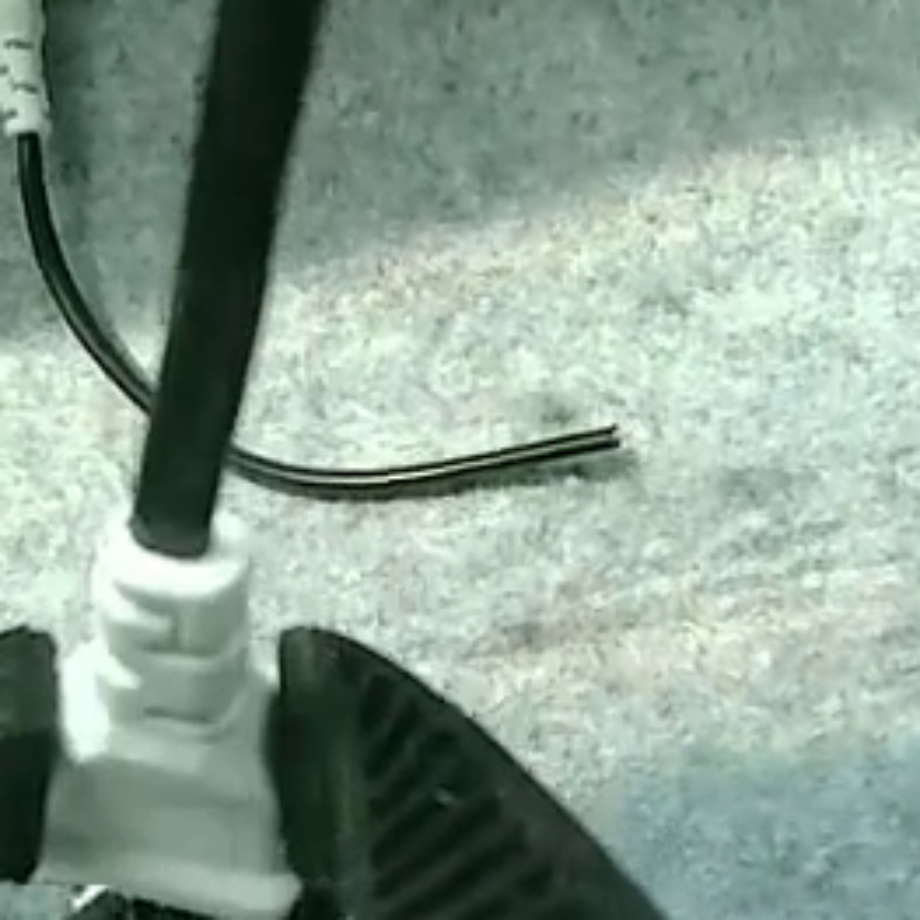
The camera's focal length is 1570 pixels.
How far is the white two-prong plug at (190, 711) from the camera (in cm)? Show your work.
Physical span ≈ 1.5 cm
Endpoints: (60, 695), (268, 722)
Span in pixels = √((268 - 60)² + (722 - 695)²) = 210 px
Distance from the camera = focal length · physical span / span in pixels = 1570 · 1.5 / 210 = 11.2 cm
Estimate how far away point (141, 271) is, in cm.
26.2
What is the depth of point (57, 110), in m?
0.27
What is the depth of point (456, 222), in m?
0.25
